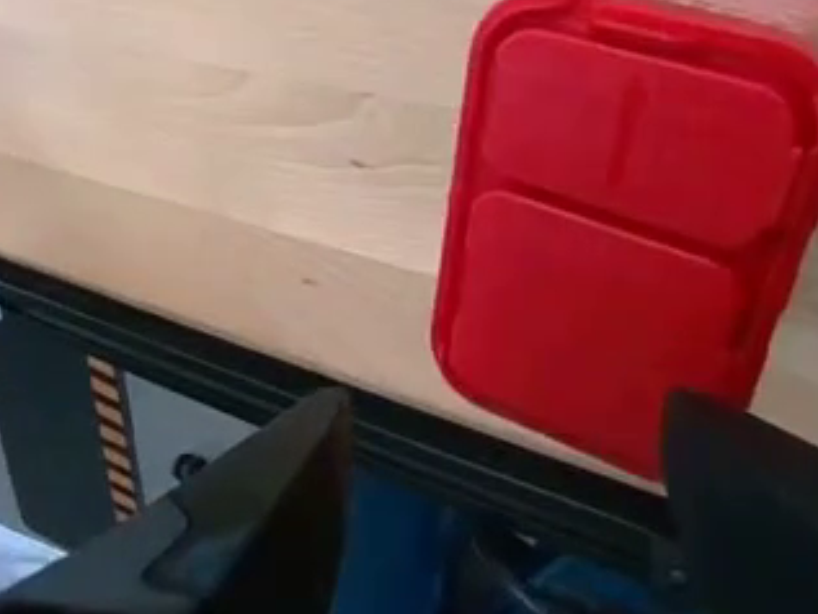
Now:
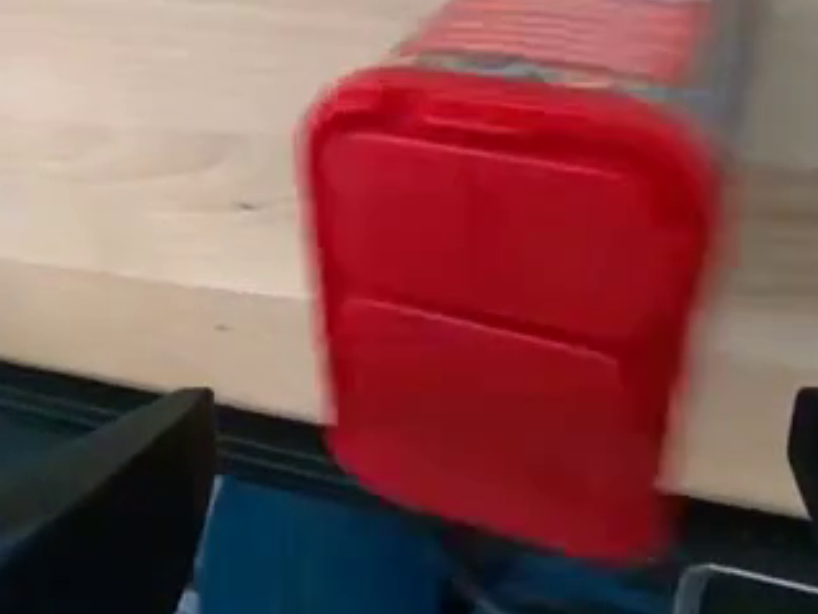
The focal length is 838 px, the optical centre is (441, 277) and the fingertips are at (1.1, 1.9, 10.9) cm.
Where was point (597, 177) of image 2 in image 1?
[748, 89]
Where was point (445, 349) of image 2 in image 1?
[567, 244]
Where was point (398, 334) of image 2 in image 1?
[525, 226]
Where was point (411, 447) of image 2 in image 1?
[507, 340]
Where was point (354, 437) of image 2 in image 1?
[456, 330]
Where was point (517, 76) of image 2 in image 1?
[684, 3]
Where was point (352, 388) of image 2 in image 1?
[467, 277]
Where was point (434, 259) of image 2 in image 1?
[574, 145]
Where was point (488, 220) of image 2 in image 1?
[637, 121]
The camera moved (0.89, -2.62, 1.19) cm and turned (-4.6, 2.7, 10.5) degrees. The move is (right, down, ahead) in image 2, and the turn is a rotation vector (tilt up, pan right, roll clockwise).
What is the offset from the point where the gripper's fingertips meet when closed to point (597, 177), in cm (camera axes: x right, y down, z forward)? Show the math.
In image 1: (748, 89)
Lens distortion: small
With the camera's turn undone = (748, 89) rotated by (4.6, -2.7, -10.5) degrees = (665, -30)
Disparity in y = -30 - 177 = -207 px
Pixels from centre = -30 - 277 = -307 px
Depth = (focal length × move down - pixels from centre × move ahead) / disparity = (838 × (-2.62) - (-307) × 1.19) / (-207) = (-2195.56 - (-365.33)) / (-207) = -1830.23 / (-207) = 8.8 cm
Right of the camera = (x - centre x) × depth / focal length = (597 - 441) × 8.8 / 838 = 1.6 cm
Down from the camera = (y - centre y) × depth / focal length = (177 - 277) × 8.8 / 838 = -1.1 cm
From the fingertips = (right, down, depth) - fingertips = (1.6, -1.1, 8.8) - (1.1, 1.9, 10.9) = (0.5, -3.0, -2.1) cm
Between the fingers? no
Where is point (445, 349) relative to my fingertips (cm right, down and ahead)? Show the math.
In image 1: (567, 244)
Lens distortion: small
With the camera's turn undone = (567, 244) rotated by (4.6, -2.7, -10.5) degrees = (514, 158)
Disparity in y = 158 - 349 = -191 px
Pixels from centre = 158 - 277 = -119 px
Depth = (focal length × move down - pixels from centre × move ahead) / disparity = (838 × (-2.62) - (-119) × 1.19) / (-191) = (-2195.56 - (-141.61)) / (-191) = -2053.95 / (-191) = 10.8 cm
Right of the camera = (x - centre x) × depth / focal length = (445 - 441) × 10.8 / 838 = 0.1 cm
Down from the camera = (y - centre y) × depth / focal length = (349 - 277) × 10.8 / 838 = 0.9 cm
From the fingertips = (right, down, depth) - fingertips = (0.1, 0.9, 10.8) - (1.1, 1.9, 10.9) = (-1.0, -1.0, -0.1) cm
Between the fingers? yes
